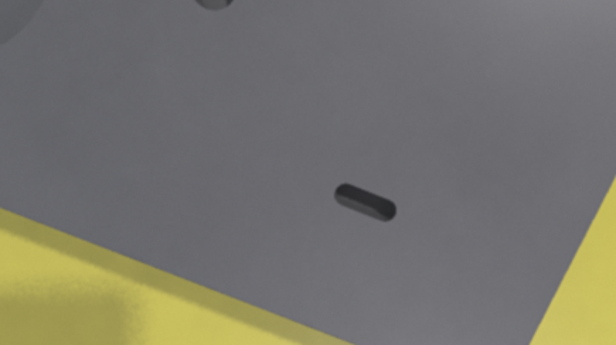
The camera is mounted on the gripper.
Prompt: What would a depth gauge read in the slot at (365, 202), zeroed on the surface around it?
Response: ~0.8 cm

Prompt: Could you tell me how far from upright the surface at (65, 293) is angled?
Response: ~90°

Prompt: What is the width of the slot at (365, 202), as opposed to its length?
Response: ~0.5 cm

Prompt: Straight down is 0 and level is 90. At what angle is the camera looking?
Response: ~9°

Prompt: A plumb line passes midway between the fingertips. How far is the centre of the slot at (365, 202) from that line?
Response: ~2.5 cm

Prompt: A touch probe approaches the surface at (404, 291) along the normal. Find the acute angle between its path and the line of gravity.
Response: ~0°

